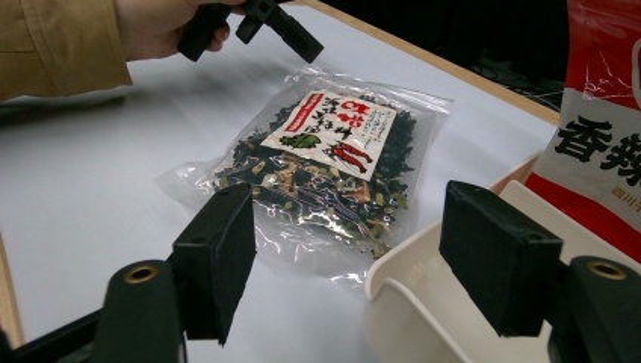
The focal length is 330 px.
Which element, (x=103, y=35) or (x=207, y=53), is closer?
(x=103, y=35)

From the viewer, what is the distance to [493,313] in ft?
0.25

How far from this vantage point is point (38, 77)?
0.973ft

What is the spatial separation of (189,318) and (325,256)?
0.17 m

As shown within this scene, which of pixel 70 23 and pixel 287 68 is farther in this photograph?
pixel 287 68

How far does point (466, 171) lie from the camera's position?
12.64 inches

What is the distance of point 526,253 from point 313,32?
530mm

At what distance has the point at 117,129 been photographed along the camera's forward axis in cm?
33.3

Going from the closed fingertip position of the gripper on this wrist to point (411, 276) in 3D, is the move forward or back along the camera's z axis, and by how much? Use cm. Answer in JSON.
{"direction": "forward", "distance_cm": 10.9}

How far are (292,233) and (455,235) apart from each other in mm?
160

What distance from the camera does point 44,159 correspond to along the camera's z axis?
0.978ft

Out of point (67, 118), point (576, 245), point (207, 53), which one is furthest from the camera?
point (207, 53)

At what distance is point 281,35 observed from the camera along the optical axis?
0.33m

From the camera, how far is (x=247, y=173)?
26.9 cm

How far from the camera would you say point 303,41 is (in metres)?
0.33

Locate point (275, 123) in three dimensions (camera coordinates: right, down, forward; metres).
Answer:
(-0.044, -0.058, 0.326)

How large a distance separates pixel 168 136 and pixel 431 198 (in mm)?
262

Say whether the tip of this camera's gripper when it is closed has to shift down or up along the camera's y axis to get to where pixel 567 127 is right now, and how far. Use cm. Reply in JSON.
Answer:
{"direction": "up", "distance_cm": 4.0}

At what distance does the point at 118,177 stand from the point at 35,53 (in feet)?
0.42

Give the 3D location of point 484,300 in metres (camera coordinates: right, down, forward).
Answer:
(0.041, 0.029, 0.081)

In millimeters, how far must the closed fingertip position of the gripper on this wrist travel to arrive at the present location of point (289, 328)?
132

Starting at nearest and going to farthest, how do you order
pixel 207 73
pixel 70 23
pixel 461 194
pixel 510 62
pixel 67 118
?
pixel 461 194, pixel 70 23, pixel 67 118, pixel 207 73, pixel 510 62

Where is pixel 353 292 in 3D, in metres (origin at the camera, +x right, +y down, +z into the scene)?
(0.023, 0.077, 0.227)

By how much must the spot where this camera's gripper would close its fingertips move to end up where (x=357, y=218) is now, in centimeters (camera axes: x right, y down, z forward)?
(1.9, 2.1, 13.5)

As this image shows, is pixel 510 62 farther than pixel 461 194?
Yes

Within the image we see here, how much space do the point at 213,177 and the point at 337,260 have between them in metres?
0.12

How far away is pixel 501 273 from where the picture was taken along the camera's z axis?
0.244 ft
